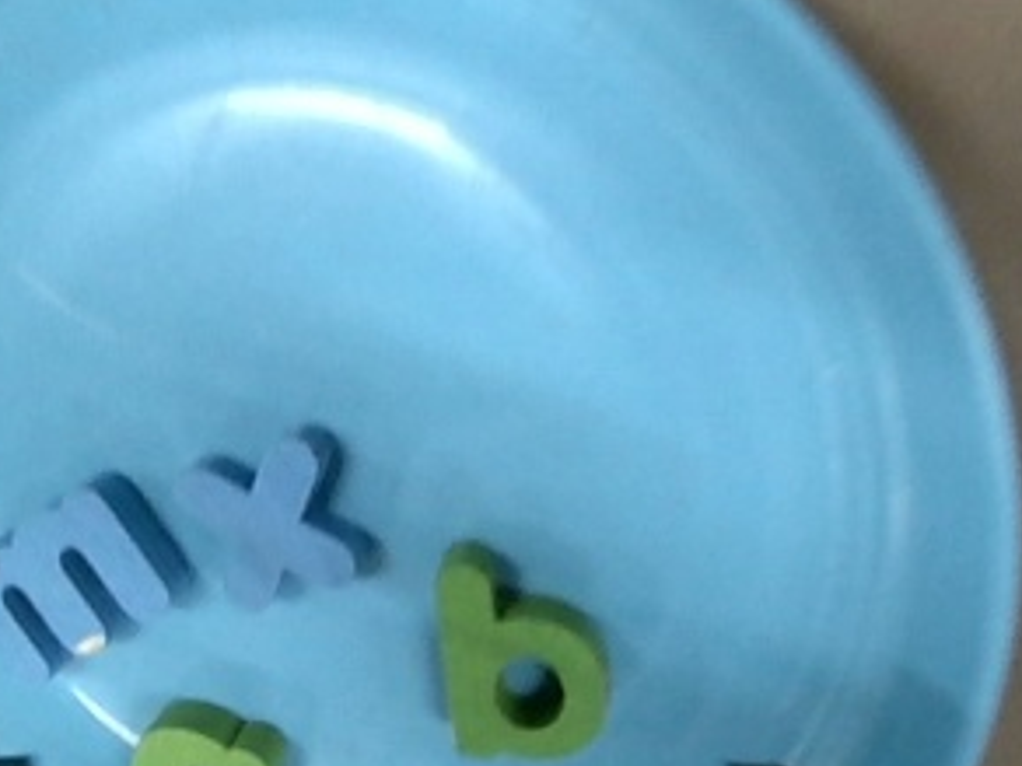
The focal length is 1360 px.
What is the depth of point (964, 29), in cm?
17.6
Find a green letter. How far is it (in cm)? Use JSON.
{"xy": [526, 662], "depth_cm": 20.4}
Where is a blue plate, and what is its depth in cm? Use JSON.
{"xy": [215, 110], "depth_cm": 19.2}
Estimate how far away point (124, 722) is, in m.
0.224
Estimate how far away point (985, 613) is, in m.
0.170
